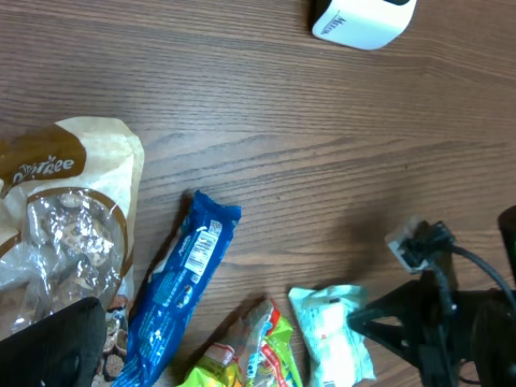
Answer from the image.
Does aligning the hand with the blue packet near 178,280 involve moving right? Answer yes or no. no
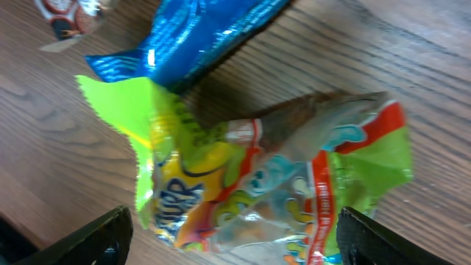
Does aligning the hand with the blue packet near 200,26 involve moving right? Answer yes or no. no
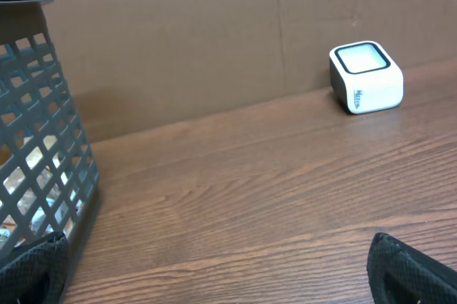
Does aligning the hand with the basket near 13,148 involve moving right? Answer yes or no. no
